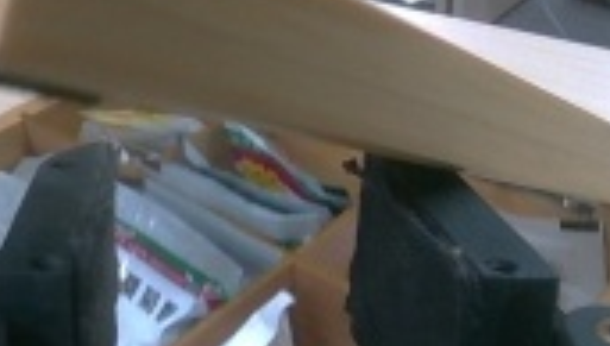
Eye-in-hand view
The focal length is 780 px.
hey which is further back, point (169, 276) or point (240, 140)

My answer is point (240, 140).

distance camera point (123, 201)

It's roughly 9 inches from the lens.

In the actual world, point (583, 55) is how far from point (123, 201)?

approx 13 inches

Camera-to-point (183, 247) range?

It's roughly 9 inches from the lens.

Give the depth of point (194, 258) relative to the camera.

It's 9 inches away.

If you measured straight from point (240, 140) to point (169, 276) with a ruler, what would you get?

3 inches

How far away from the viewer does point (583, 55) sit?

Approximately 19 inches.

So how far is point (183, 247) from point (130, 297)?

Close to 1 inch.

